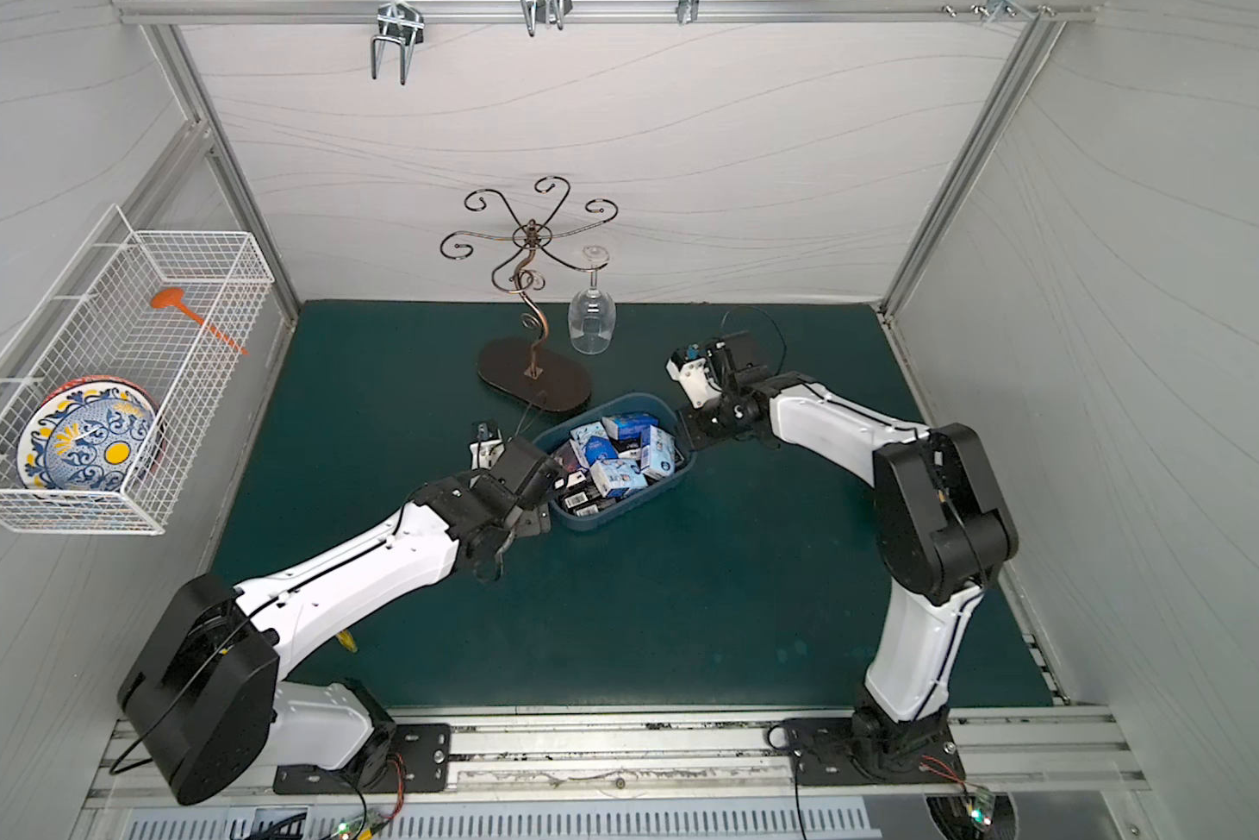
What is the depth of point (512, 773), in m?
0.74
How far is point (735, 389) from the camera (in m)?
0.79
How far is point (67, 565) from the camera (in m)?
0.70
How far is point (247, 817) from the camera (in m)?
0.71
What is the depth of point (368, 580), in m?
0.50
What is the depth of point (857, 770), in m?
0.73
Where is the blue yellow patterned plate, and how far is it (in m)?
(85, 434), 0.632 m
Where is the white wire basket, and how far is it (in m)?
(104, 405), 0.631 m
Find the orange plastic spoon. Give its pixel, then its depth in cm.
(170, 297), 79.4 cm
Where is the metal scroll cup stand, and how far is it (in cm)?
(536, 371), 111.1 cm
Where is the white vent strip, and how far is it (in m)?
(405, 824), 0.714 m
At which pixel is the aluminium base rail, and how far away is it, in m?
(527, 752), 0.761 m
